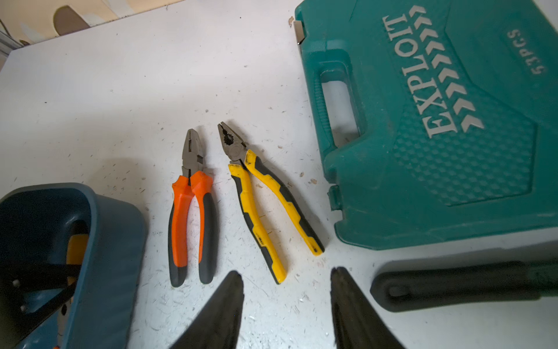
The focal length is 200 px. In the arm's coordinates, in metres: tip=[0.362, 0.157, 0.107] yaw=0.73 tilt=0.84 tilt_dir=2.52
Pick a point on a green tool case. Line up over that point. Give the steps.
Green tool case: at (446, 171)
Where the gripper would land: (312, 267)
Offset right in the picture ≈ 0.099 m
Offset up in the picture ≈ 0.063 m
Picture right, in the arm's axes = (cos(yaw), sin(yaw)) = (cos(0.73), sin(0.73)) = (0.745, 0.667)
Picture up, in the arm's axes = (-sin(yaw), cos(yaw)) = (-0.667, 0.745)
Move = offset right × picture right + offset up × picture up = 0.099 × (0.745, 0.667) + 0.063 × (-0.667, 0.745) = (0.032, 0.113) m
New position = tip + move = (0.362, 0.157) + (0.032, 0.113) = (0.394, 0.270) m
Length of the move = √(0.032² + 0.113²) = 0.117 m
Already lined up (within 0.02 m)? 0.117 ≥ 0.02, so no
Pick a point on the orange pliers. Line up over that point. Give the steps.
Orange pliers: at (194, 183)
Where the gripper would land: (312, 267)
Offset right in the picture ≈ -0.125 m
Offset up in the picture ≈ 0.077 m
Picture right, in the arm's axes = (cos(yaw), sin(yaw)) = (cos(0.73), sin(0.73)) = (0.745, 0.667)
Picture up, in the arm's axes = (-sin(yaw), cos(yaw)) = (-0.667, 0.745)
Move = offset right × picture right + offset up × picture up = -0.125 × (0.745, 0.667) + 0.077 × (-0.667, 0.745) = (-0.144, -0.026) m
New position = tip + move = (0.362, 0.157) + (-0.144, -0.026) = (0.218, 0.131) m
Length of the move = √((-0.144)² + (-0.026)²) = 0.146 m
Already lined up (within 0.02 m)? 0.146 ≥ 0.02, so no
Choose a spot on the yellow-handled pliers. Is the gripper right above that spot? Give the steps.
Yellow-handled pliers: at (245, 160)
Where the gripper would land: (312, 267)
Offset right in the picture ≈ -0.067 m
Offset up in the picture ≈ 0.099 m
Picture right, in the arm's axes = (cos(yaw), sin(yaw)) = (cos(0.73), sin(0.73)) = (0.745, 0.667)
Picture up, in the arm's axes = (-sin(yaw), cos(yaw)) = (-0.667, 0.745)
Move = offset right × picture right + offset up × picture up = -0.067 × (0.745, 0.667) + 0.099 × (-0.667, 0.745) = (-0.116, 0.029) m
New position = tip + move = (0.362, 0.157) + (-0.116, 0.029) = (0.246, 0.186) m
Length of the move = √((-0.116)² + 0.029²) = 0.120 m
Lined up (within 0.02 m)? 0.120 ≥ 0.02, so no
